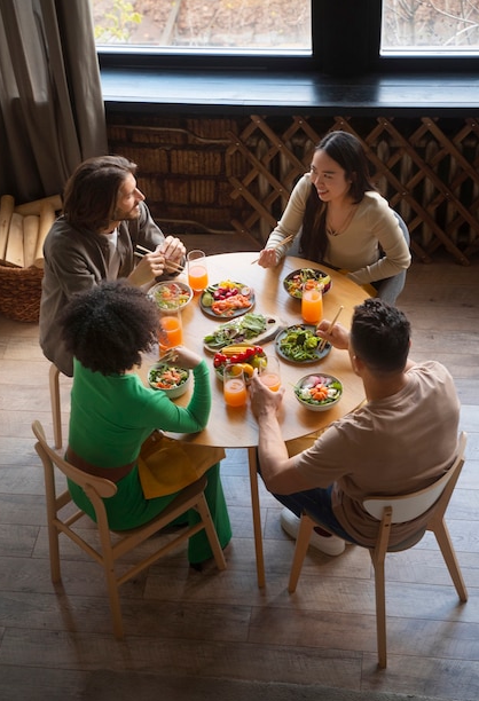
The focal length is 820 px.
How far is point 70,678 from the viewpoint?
2.59 metres

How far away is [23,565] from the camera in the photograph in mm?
2927

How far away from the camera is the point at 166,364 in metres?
2.62

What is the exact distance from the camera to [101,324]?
219cm

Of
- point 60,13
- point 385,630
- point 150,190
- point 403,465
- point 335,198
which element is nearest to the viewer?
point 403,465

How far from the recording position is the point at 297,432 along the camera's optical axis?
95.0 inches

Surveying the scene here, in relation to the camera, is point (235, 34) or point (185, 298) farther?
point (235, 34)

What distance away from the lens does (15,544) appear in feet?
9.83

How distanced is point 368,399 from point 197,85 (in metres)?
2.48

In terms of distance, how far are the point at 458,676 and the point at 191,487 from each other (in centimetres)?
101

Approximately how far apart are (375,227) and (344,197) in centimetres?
16

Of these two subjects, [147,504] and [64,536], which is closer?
[147,504]

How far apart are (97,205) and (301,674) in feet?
5.47

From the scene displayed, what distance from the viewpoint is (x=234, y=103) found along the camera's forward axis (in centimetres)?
393

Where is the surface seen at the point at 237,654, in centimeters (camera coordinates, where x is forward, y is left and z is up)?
(263, 1, -98)

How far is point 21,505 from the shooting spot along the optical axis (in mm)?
3128

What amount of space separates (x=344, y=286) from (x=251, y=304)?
1.15ft

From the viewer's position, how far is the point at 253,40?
416cm

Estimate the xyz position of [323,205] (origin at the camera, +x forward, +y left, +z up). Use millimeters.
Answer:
(3066, -316, 543)

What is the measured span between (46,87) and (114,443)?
2221 mm

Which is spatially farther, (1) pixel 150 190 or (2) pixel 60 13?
(1) pixel 150 190

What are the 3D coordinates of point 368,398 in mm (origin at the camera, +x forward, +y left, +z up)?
(2205, -348, -128)

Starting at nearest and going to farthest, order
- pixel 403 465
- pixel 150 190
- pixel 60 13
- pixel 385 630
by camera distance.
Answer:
pixel 403 465, pixel 385 630, pixel 60 13, pixel 150 190
